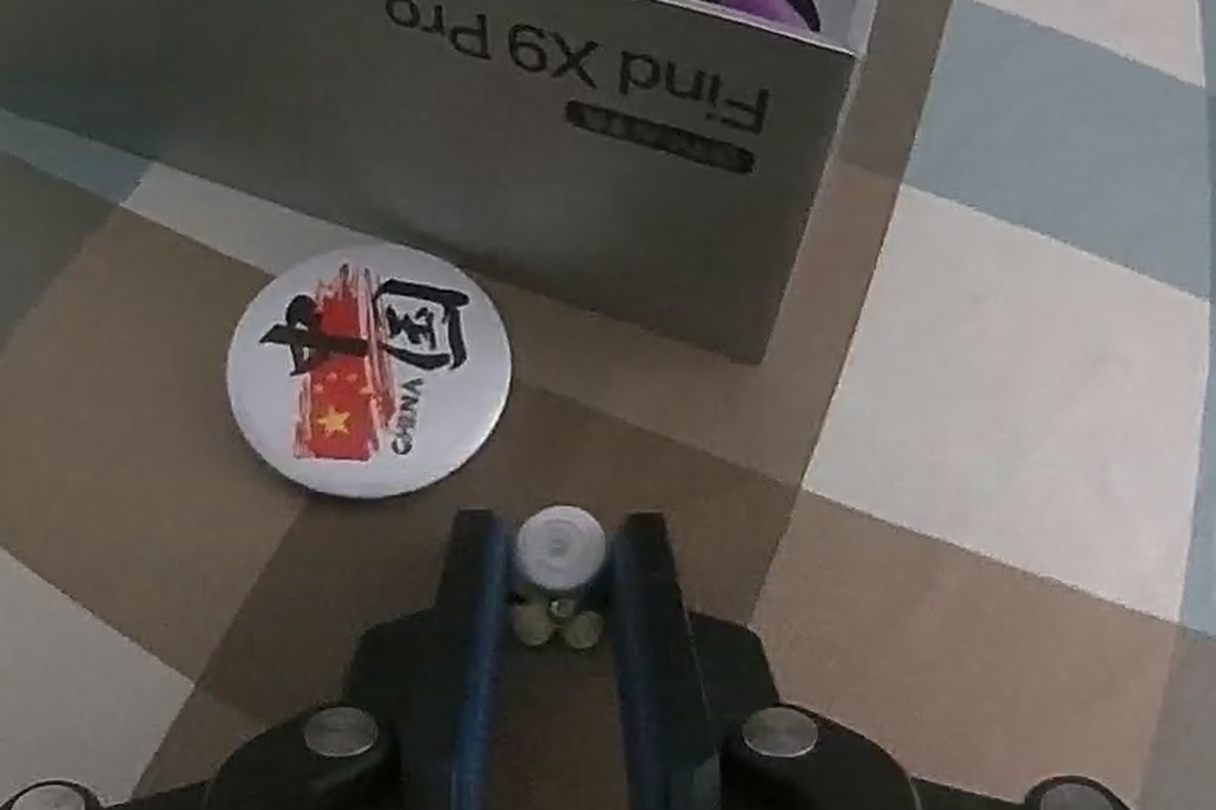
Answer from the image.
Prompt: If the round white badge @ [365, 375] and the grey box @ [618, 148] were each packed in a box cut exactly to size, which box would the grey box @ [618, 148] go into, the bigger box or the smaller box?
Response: the bigger box

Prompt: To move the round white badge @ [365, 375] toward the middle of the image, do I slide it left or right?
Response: right

